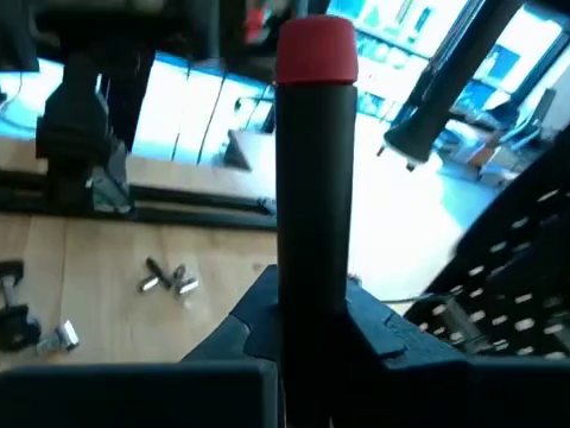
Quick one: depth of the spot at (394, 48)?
378.4 centimeters.

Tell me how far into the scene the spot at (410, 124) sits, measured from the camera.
189.0 centimeters.

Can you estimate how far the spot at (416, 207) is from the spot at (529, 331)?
99.4 centimeters.

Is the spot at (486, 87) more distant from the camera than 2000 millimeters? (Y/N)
Y.

